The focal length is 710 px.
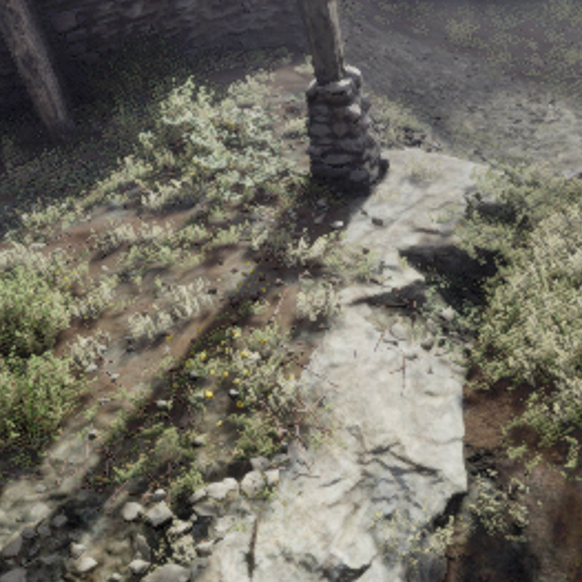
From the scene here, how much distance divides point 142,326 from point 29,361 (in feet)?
3.11

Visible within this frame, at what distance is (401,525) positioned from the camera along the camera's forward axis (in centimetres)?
487

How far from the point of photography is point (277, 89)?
38.0ft

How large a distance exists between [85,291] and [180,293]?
1.05 meters

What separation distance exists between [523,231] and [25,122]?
8.52 metres

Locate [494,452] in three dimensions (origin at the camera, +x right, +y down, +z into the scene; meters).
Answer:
(1.52, 1.18, 5.12)

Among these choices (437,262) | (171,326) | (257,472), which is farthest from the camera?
(437,262)

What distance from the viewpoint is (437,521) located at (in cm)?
495

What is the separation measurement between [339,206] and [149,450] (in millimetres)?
3842

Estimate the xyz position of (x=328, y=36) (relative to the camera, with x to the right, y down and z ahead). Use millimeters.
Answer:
(434, -2752, 7485)

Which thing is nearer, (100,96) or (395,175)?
(395,175)

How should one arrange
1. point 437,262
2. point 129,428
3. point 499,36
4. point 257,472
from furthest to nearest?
point 499,36
point 437,262
point 129,428
point 257,472

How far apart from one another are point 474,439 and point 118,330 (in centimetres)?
336

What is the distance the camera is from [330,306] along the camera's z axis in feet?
21.0

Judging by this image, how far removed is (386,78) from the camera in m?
15.1

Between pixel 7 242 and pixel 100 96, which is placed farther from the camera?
pixel 100 96

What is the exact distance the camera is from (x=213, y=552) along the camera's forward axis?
475cm

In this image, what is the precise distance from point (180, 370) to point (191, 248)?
7.48 feet

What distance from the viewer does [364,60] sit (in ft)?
49.6

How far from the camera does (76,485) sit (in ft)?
17.6

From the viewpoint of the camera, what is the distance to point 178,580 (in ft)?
15.1

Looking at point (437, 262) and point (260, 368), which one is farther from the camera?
point (437, 262)

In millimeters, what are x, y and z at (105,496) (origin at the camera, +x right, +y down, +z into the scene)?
(-1231, 1397, 5213)
